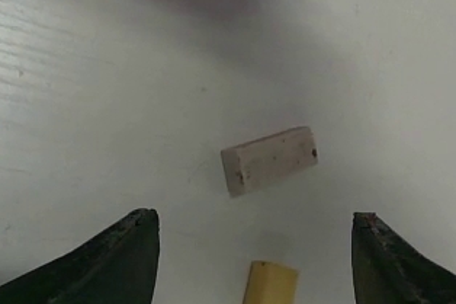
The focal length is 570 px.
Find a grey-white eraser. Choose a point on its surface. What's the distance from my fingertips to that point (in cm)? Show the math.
Where the fingertips would meet: at (253, 224), depth ≈ 14.9 cm
Grey-white eraser: at (260, 162), depth ≈ 26.5 cm
Ahead = object depth − fingertip depth = 26.5 − 14.9 = 11.6 cm
Right of the fingertips ≈ -0.1 cm
Down from the fingertips ≈ -1.6 cm
Straight-line distance = √(ahead² + right² + down²) = √(11.6² + (-0.1)² + (-1.6)²) = 11.7 cm
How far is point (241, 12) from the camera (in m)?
0.274
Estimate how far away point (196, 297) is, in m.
0.248
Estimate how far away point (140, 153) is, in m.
0.230
